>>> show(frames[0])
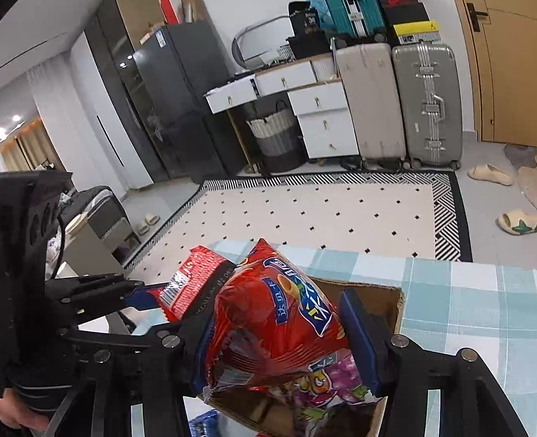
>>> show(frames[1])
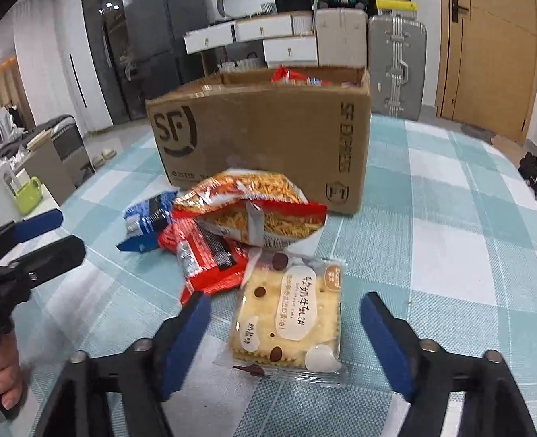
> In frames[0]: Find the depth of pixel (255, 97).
~168cm.
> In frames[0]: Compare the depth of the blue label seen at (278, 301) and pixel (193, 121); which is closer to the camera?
The blue label seen at (278, 301).
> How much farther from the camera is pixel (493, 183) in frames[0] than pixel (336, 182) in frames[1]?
82cm.
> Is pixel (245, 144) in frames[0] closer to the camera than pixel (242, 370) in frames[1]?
No.
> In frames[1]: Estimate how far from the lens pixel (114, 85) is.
~234cm.
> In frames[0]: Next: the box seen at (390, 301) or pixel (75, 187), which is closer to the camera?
The box seen at (390, 301).
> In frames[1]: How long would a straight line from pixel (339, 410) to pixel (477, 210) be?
~25cm.
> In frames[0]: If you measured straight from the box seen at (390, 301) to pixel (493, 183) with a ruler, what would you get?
~149cm.
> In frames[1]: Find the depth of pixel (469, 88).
~135cm.
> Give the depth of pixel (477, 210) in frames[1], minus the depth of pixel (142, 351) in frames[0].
14cm.
